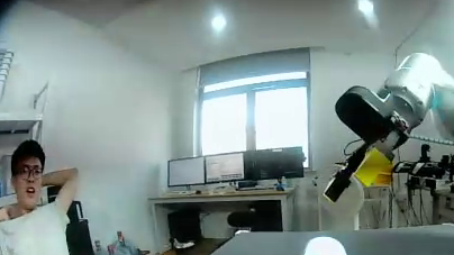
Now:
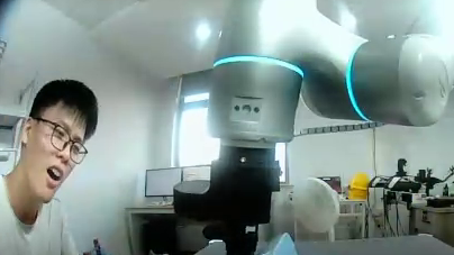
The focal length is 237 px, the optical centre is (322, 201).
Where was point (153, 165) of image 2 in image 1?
[175, 155]
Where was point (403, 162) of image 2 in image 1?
[427, 147]
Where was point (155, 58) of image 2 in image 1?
[171, 51]
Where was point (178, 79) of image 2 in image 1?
[196, 69]
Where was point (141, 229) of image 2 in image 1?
[165, 219]
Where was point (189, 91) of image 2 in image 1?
[208, 81]
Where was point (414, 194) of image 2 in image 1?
[437, 180]
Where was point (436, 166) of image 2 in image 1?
out of view
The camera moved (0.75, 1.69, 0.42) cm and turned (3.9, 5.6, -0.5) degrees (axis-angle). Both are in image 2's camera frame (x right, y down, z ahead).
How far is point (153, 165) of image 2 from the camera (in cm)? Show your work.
Match in image 1: (175, 155)
Lens distortion: too large to triangulate
Depth by eye ≈ 244.6 cm
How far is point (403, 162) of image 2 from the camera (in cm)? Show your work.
Match in image 1: (427, 147)
Lens distortion: too large to triangulate
Depth by eye ≈ 198.7 cm
